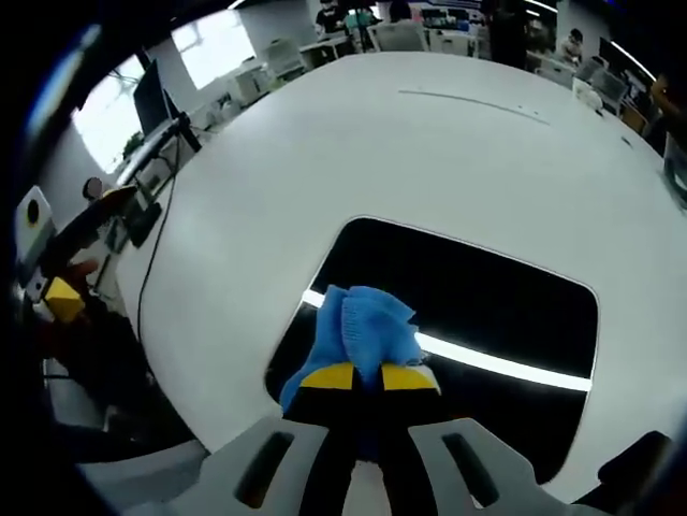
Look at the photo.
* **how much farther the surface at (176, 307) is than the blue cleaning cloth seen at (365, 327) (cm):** 9
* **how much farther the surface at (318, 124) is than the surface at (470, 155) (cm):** 10
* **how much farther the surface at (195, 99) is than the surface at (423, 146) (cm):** 243
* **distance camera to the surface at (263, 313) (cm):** 17
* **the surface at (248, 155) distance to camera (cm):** 32
